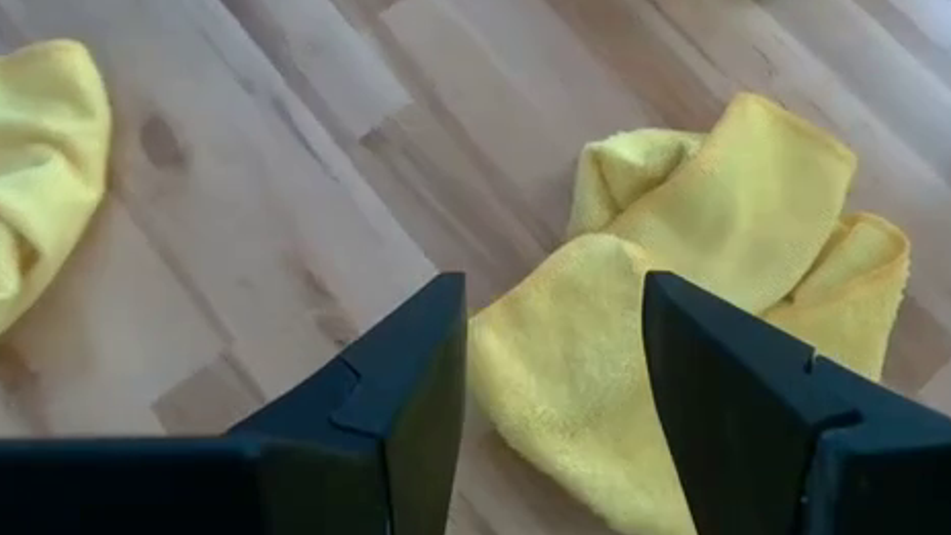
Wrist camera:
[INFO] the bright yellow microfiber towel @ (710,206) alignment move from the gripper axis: Right by 8.0 cm and down by 5.6 cm
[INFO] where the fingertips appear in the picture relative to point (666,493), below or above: Above
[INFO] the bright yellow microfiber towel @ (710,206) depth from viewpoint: 29.3 cm
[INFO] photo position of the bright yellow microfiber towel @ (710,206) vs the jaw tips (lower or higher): Higher
